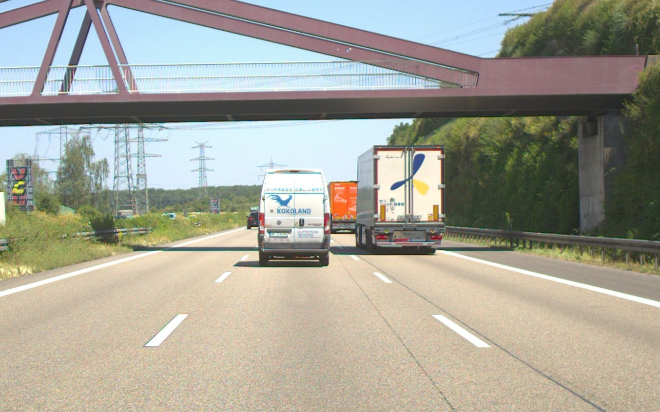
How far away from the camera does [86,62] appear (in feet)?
241

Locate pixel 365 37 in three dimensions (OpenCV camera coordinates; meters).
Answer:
(1.41, -6.70, 66.87)

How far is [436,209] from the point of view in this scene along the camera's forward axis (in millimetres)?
59979

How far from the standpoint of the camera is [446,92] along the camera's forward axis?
66859mm

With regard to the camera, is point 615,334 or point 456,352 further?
point 615,334

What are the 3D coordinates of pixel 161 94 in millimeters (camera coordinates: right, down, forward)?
(-6750, -4441, 66773)

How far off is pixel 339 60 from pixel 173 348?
4895 centimetres

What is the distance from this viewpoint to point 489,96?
6728 centimetres

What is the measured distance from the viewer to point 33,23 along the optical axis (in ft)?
242

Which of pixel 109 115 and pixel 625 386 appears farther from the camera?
pixel 109 115

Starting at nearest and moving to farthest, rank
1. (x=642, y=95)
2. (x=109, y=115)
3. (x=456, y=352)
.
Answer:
1. (x=456, y=352)
2. (x=642, y=95)
3. (x=109, y=115)

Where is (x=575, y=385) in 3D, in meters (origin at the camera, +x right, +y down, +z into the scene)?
(2.19, 1.59, 14.90)

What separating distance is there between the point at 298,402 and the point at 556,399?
215cm

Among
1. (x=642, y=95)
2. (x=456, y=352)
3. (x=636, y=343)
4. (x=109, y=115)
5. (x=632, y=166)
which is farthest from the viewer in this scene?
(x=109, y=115)

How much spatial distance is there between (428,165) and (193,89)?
11870 millimetres

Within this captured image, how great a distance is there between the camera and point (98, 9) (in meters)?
72.8

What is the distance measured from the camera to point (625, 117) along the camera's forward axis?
67.6 metres

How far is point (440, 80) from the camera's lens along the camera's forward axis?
6716cm

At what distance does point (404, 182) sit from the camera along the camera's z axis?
59.9 meters

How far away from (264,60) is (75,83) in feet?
35.4

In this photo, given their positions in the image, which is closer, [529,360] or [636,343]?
[529,360]

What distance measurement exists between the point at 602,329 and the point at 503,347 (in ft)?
10.2

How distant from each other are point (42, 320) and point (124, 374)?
7870 millimetres
